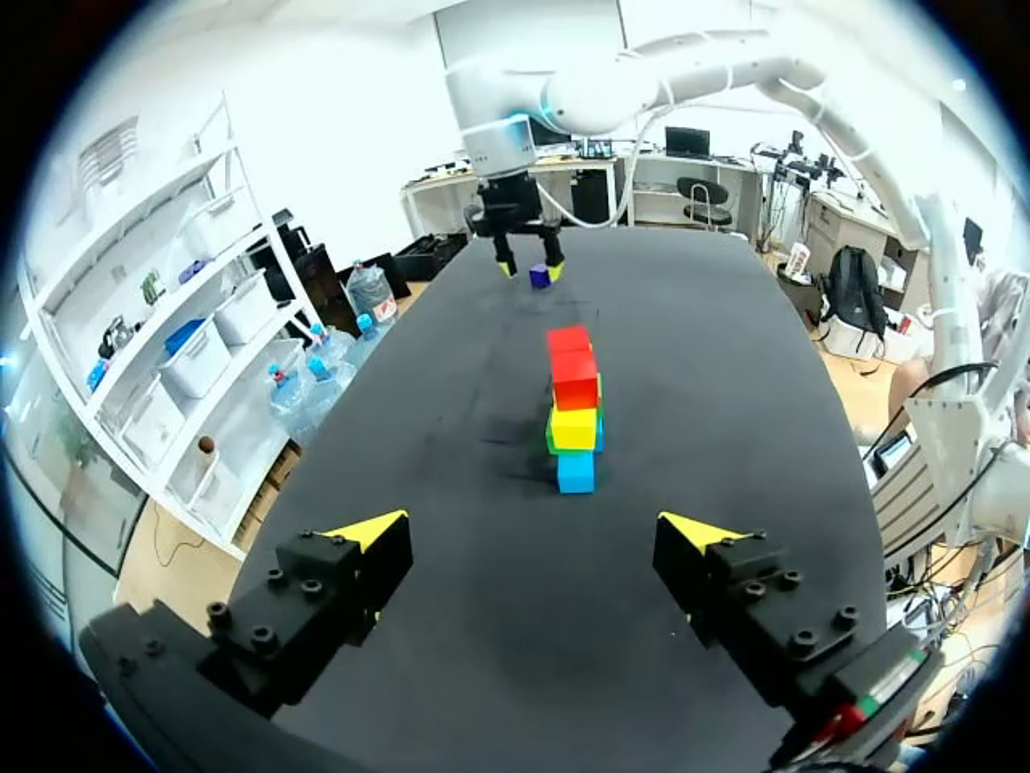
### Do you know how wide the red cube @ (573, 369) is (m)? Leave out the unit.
0.031

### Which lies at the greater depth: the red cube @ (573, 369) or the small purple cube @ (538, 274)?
small purple cube

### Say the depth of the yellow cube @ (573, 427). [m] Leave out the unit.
0.240

